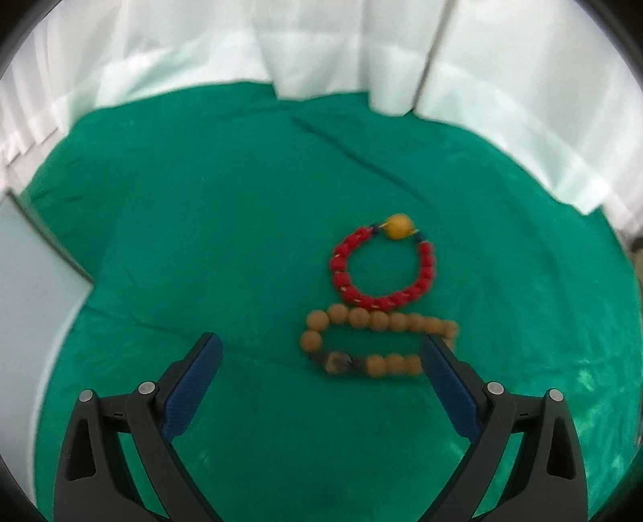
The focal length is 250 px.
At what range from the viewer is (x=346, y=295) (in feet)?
0.452

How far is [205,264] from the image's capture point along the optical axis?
0.143m

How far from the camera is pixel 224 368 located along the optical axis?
116mm

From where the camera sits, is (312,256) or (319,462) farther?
(312,256)

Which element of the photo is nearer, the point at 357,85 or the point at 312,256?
the point at 312,256

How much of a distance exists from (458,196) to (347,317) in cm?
16.4

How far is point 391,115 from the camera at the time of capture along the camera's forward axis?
0.261 metres

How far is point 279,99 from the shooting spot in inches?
9.76

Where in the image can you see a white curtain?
[342, 48]

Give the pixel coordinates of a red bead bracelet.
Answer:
[382,273]

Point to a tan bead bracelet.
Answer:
(378, 345)

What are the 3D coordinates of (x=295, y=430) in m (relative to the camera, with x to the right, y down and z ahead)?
(-0.012, 0.084, 0.105)

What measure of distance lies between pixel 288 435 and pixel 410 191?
19.8 centimetres

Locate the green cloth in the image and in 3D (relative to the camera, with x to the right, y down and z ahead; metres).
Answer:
(201, 241), at (-0.078, -0.015, 0.151)

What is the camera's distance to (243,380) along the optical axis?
0.114 m

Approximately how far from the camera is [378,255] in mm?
160

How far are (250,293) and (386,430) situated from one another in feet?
0.356

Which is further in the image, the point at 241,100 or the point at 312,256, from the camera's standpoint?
the point at 241,100

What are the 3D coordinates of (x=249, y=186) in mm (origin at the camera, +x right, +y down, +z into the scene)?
(-53, -60, 178)

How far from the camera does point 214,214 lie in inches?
6.38

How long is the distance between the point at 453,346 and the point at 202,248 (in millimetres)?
170

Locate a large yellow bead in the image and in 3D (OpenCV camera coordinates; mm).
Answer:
[398, 227], at (53, -25, 159)
